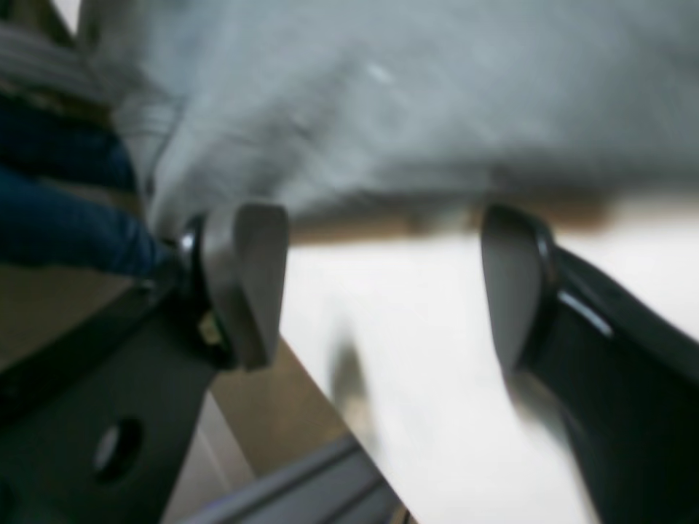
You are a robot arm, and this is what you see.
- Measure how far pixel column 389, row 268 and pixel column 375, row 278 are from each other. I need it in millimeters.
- 7 mm.
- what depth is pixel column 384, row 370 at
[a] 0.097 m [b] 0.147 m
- [b] 0.147 m
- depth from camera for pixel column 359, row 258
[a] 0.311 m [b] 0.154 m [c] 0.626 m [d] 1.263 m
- [b] 0.154 m
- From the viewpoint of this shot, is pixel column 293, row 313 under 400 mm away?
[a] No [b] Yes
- [b] Yes
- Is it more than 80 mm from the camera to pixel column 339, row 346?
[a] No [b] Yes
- [b] Yes
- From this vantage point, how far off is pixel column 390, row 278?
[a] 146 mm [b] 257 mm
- [a] 146 mm
